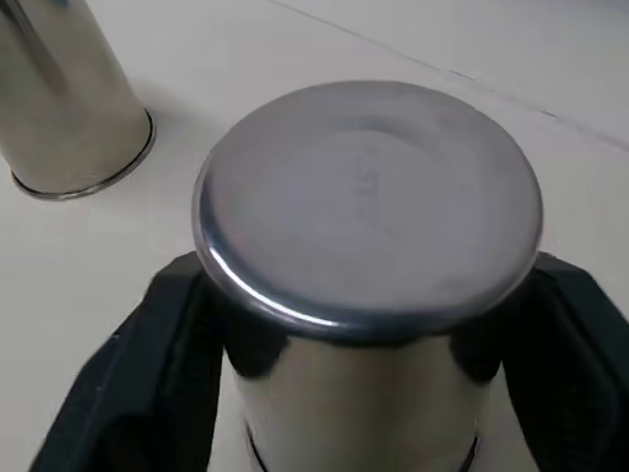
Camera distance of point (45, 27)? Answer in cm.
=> about 16.0 centimetres
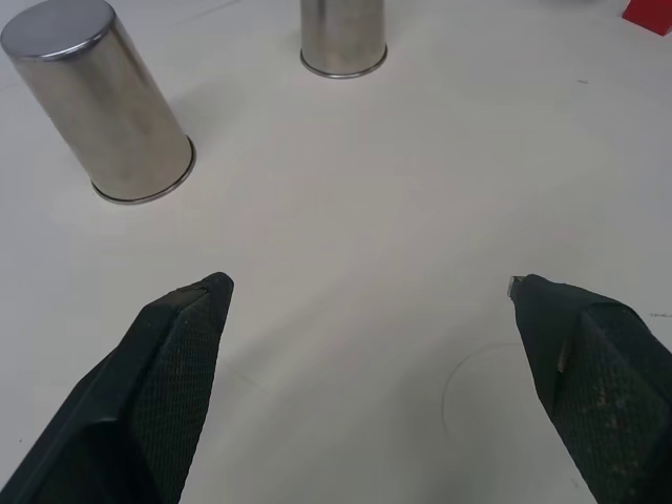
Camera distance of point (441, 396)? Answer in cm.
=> about 15.0 centimetres
